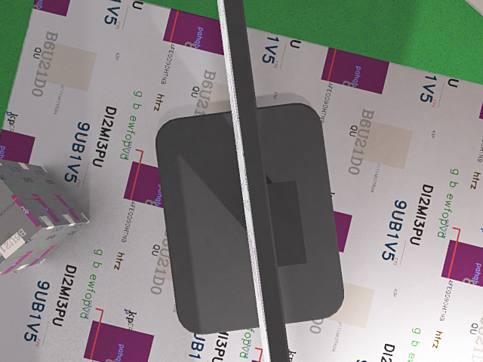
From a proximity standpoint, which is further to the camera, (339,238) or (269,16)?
(269,16)

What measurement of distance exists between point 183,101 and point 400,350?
33.6 centimetres

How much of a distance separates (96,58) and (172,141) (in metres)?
0.12

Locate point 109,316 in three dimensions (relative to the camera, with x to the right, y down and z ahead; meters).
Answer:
(-0.134, 0.137, 0.787)

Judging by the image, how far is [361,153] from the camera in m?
0.79

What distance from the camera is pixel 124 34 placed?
2.607 feet

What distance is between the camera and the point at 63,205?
733mm

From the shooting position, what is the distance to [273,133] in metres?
0.78

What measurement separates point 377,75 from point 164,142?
0.23 meters

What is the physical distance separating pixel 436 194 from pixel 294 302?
182 millimetres

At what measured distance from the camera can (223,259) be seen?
2.557 feet

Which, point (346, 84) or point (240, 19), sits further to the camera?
point (346, 84)

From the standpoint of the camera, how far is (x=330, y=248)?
780mm

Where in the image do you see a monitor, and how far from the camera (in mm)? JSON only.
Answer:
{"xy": [219, 213], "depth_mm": 780}

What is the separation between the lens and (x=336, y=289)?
77.9 centimetres

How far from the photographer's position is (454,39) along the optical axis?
1641 mm

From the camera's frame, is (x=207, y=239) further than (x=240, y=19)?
Yes

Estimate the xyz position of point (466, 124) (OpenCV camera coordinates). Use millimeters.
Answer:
(230, -58, 794)
